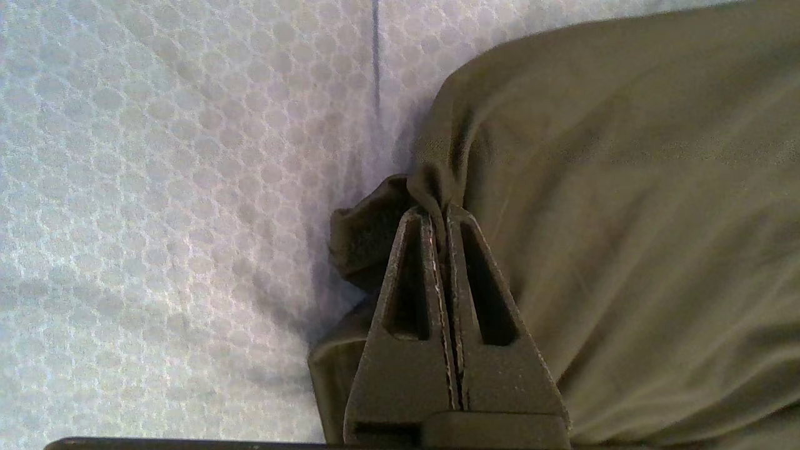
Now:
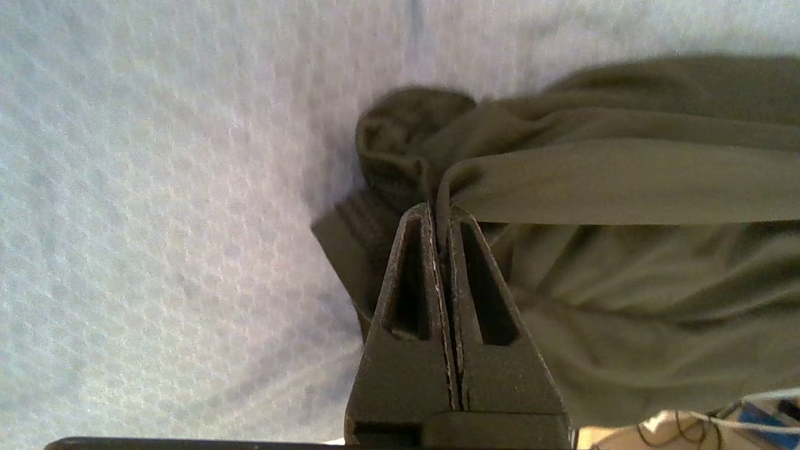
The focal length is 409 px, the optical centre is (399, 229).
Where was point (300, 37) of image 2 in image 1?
[242, 214]
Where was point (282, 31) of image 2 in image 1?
[221, 210]
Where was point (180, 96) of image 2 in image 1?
[107, 288]
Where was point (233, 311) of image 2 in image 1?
out of view
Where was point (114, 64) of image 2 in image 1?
[27, 262]
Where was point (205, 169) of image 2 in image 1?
[139, 359]
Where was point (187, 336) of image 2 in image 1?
out of view
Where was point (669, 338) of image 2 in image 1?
out of view
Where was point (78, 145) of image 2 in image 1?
out of view
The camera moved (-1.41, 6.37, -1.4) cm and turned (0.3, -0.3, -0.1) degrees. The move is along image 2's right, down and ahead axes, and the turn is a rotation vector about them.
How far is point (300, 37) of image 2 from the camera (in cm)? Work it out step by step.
In image 1: (242, 214)
Lens distortion: small
Corrected for the turn = (242, 214) rotated by (-0.3, 0.3, 0.1) degrees = (245, 216)
Parallax in y = 216 − 37 = 179 px
Pixels from centre = 216 − 229 = -13 px
Depth = (focal length × move down − pixels from centre × move ahead) ÷ parallax = (409 × 6.37 − (-13) × (-1.4)) ÷ 179 = (2605.33 − 18.2) ÷ 179 = 2587.13 ÷ 179 = 14.5 cm
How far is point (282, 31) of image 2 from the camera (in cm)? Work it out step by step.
In image 1: (221, 210)
Lens distortion: small
Corrected for the turn = (221, 210) rotated by (-0.3, 0.3, 0.1) degrees = (224, 212)
Parallax in y = 212 − 31 = 181 px
Pixels from centre = 212 − 229 = -17 px
Depth = (focal length × move down − pixels from centre × move ahead) ÷ parallax = (409 × 6.37 − (-17) × (-1.4)) ÷ 181 = (2605.33 − 23.8) ÷ 181 = 2581.53 ÷ 181 = 14.3 cm
